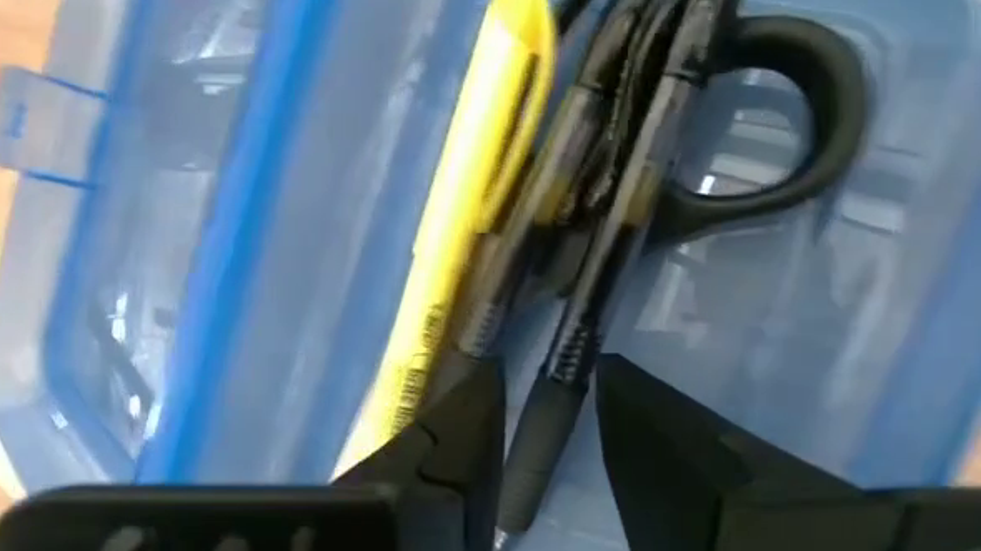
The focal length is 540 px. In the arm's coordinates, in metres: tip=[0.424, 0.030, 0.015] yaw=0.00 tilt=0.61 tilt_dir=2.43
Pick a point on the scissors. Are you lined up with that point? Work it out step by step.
Scissors: at (778, 120)
Where the gripper would land if lowered vertically: (551, 372)
Gap right in the image ≈ 0.042 m
Gap up in the image ≈ 0.052 m
Image right, in the arm's axes = (cos(yaw), sin(yaw)) = (cos(0.00), sin(0.00)) = (1.000, 0.000)
Image up, in the arm's axes = (-sin(yaw), cos(yaw)) = (0.000, 1.000)
Move = gap right × image right + gap up × image up = 0.042 × (1.000, 0.000) + 0.052 × (0.000, 1.000) = (0.042, 0.052) m
Goal = tip + move = (0.424, 0.030) + (0.042, 0.052) = (0.466, 0.082) m
Distance to move = √(0.042² + 0.052²) = 0.067 m
Lined up (within 0.02 m)? 0.067 ≥ 0.02, so no
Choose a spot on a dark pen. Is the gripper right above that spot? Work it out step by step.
Dark pen: at (587, 297)
Where the gripper would land if lowered vertically: (551, 372)
Gap right in the image ≈ 0.008 m
Gap up in the image ≈ 0.016 m
Image right, in the arm's axes = (cos(yaw), sin(yaw)) = (cos(0.00), sin(0.00)) = (1.000, 0.000)
Image up, in the arm's axes = (-sin(yaw), cos(yaw)) = (0.000, 1.000)
Move = gap right × image right + gap up × image up = 0.008 × (1.000, 0.000) + 0.016 × (0.000, 1.000) = (0.008, 0.016) m
Goal = tip + move = (0.424, 0.030) + (0.008, 0.016) = (0.432, 0.046) m
Distance to move = √(0.008² + 0.016²) = 0.018 m
Lined up (within 0.02 m)? 0.018 < 0.02, so yes
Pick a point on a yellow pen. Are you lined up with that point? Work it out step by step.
Yellow pen: at (470, 230)
Where the gripper would land if lowered vertically: (551, 372)
Gap right in the image ≈ -0.016 m
Gap up in the image ≈ 0.030 m
Image right, in the arm's axes = (cos(yaw), sin(yaw)) = (cos(0.00), sin(0.00)) = (1.000, 0.000)
Image up, in the arm's axes = (-sin(yaw), cos(yaw)) = (0.000, 1.000)
Move = gap right × image right + gap up × image up = -0.016 × (1.000, 0.000) + 0.030 × (0.000, 1.000) = (-0.016, 0.030) m
Goal = tip + move = (0.424, 0.030) + (-0.016, 0.030) = (0.408, 0.060) m
Distance to move = √((-0.016)² + 0.030²) = 0.034 m
Lined up (within 0.02 m)? 0.034 ≥ 0.02, so no
